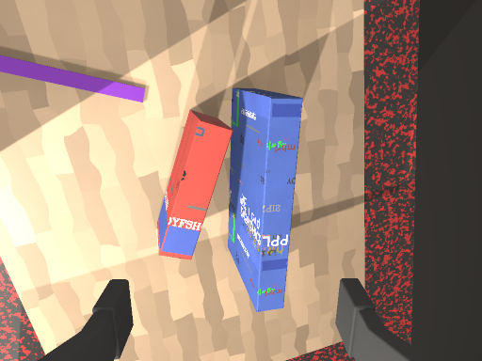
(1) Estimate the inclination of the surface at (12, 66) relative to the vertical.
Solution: 90 degrees
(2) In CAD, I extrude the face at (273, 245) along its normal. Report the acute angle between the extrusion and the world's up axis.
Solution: 0 degrees
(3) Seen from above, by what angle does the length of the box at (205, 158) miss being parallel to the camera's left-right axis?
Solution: 71 degrees
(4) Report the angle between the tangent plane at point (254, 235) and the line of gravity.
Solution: 0 degrees
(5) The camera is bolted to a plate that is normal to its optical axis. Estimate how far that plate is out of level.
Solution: 24 degrees
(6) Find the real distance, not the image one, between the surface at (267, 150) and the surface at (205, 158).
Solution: 2 inches
